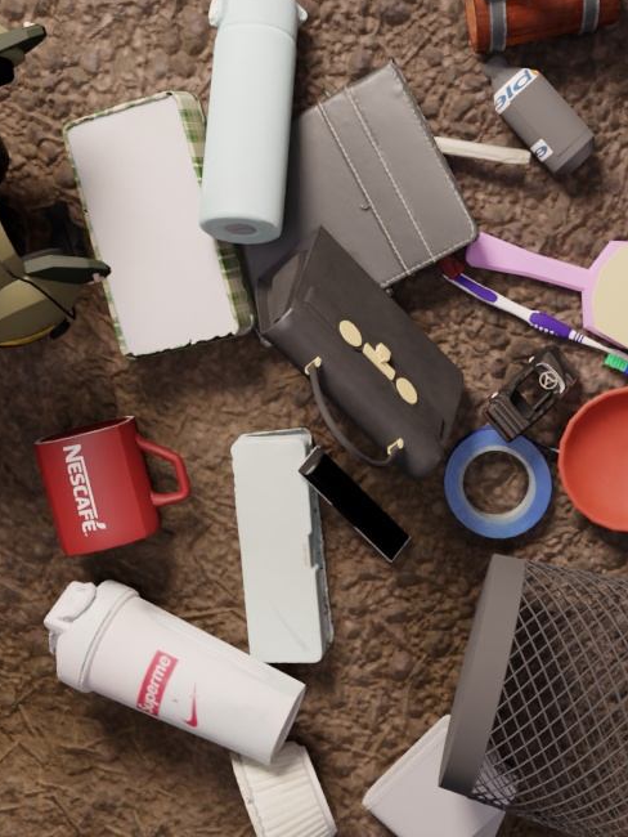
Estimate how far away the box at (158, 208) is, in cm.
97.1
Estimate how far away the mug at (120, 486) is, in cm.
99.9
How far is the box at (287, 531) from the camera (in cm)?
101.3
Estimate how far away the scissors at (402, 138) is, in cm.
97.2
